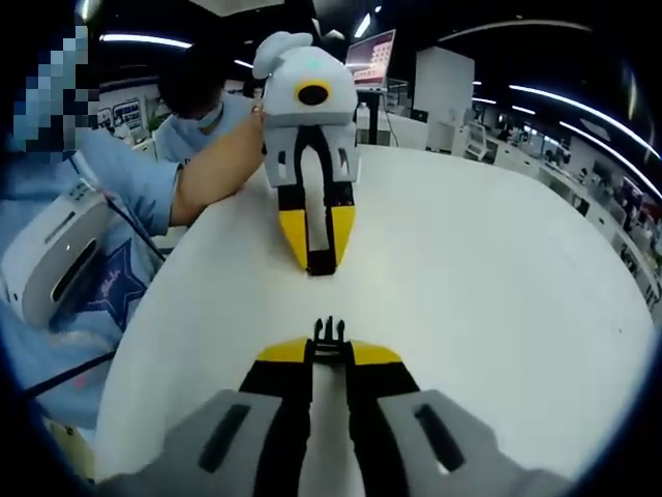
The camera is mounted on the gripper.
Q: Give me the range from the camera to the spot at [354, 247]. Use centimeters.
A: about 20.0 cm
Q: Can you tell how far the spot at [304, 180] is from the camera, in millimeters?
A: about 332 mm
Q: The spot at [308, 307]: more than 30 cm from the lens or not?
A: no
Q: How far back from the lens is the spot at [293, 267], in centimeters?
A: about 17.8 cm
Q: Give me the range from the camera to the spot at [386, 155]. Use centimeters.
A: about 48.7 cm
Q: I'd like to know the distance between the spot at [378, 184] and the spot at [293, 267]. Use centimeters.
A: about 21.5 cm
